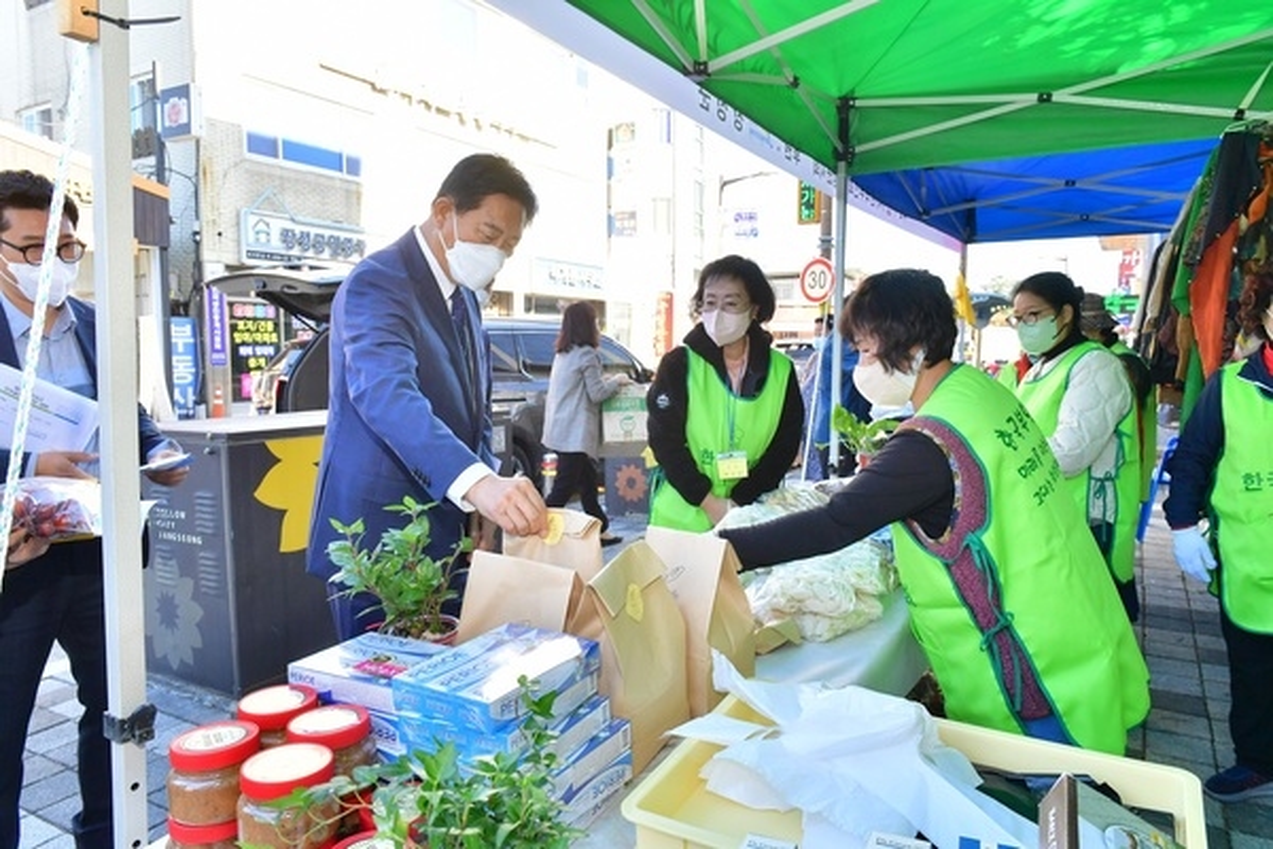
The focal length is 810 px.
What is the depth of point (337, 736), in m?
0.991
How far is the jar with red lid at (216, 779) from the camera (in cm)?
92.6
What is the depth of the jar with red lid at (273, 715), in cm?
104.5
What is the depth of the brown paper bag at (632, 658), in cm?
120.3
